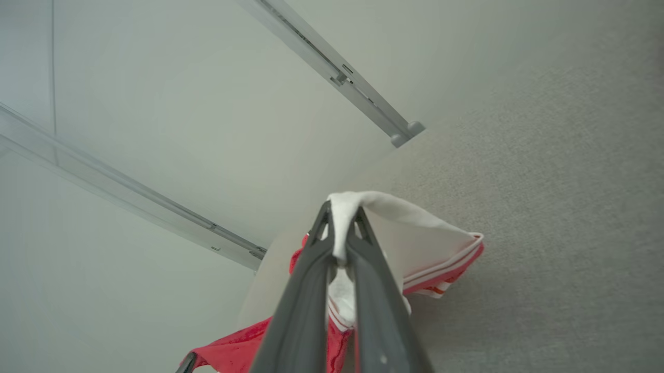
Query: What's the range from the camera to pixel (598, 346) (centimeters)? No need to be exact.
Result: 15 centimeters or so.
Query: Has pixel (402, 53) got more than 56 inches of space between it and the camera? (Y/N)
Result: N
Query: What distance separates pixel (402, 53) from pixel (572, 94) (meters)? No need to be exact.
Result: I get 0.45 meters.
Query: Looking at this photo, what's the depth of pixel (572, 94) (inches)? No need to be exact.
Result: Its depth is about 11 inches.
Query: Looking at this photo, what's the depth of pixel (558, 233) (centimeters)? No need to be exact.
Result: Depth: 20 centimeters.
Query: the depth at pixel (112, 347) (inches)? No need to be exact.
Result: 40 inches from the camera.
